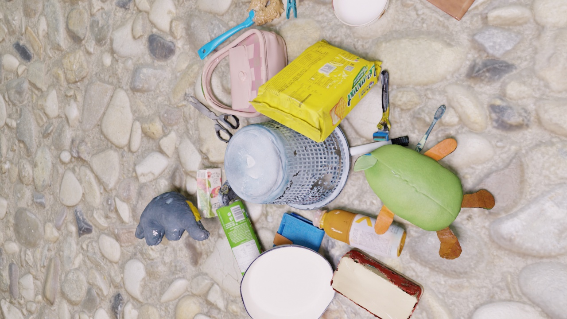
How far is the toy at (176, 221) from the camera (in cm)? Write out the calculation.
Opposite edges: (135, 232), (209, 232)
Physical size ≈ 19.4 cm
Size in the image = 209 - 135 = 74 px
Focal length ≈ 410 px
Depth = focal length · physical size / size in the image = 410 · 19.4 / 74 = 107.5 cm
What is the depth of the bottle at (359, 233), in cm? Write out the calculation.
Opposite edges: (313, 218), (404, 244)
Physical size ≈ 19.6 cm
Size in the image = √((404 - 313)² + (244 - 218)²) = 95 px
Depth = focal length · physical size / size in the image = 410 · 19.6 / 95 = 84.6 cm
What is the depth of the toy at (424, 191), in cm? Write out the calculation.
Opposite edges: (354, 166), (494, 205)
Physical size ≈ 27.2 cm
Size in the image = √((494 - 354)² + (205 - 166)²) = 145 px
Depth = focal length · physical size / size in the image = 410 · 27.2 / 145 = 76.9 cm
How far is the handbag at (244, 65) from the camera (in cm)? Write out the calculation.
Opposite edges: (250, 28), (250, 117)
Physical size ≈ 20.8 cm
Size in the image = 117 - 28 = 89 px
Depth = focal length · physical size / size in the image = 410 · 20.8 / 89 = 95.8 cm
